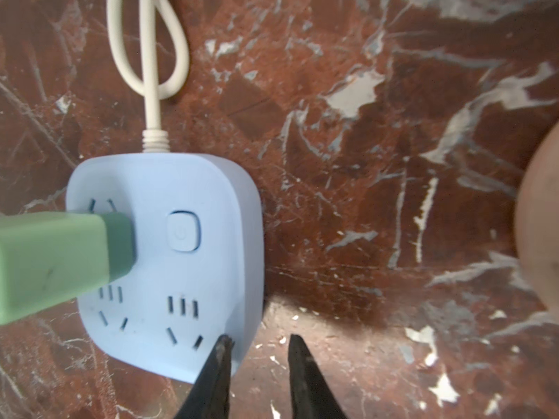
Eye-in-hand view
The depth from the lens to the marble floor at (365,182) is 10.5 cm.
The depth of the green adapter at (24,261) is 6.2 cm.
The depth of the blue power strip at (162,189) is 9.3 cm.
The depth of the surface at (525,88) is 9.0 cm.
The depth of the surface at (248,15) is 10.7 cm.
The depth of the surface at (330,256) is 11.2 cm.
